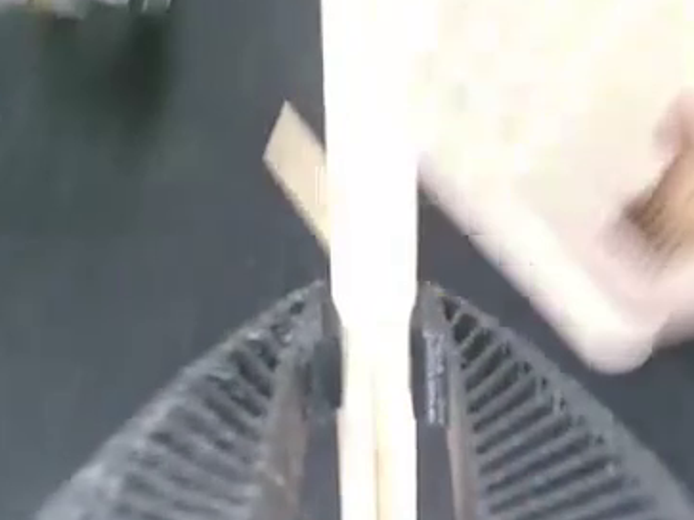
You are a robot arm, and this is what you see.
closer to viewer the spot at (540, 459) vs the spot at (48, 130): spot at (540, 459)
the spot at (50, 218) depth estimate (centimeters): 29.4
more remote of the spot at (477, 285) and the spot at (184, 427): spot at (477, 285)
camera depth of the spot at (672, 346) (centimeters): 31.2
